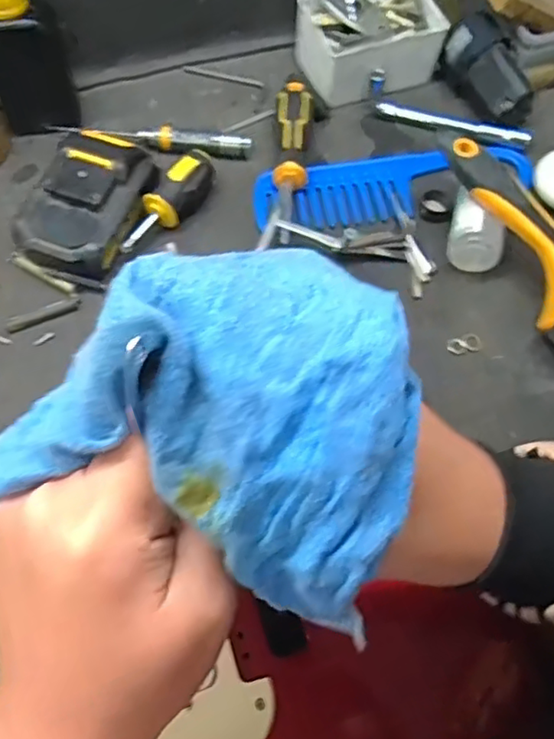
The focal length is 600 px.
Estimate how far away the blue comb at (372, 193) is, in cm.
46.9
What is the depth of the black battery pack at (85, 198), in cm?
45.2
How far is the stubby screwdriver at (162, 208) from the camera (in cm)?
45.3
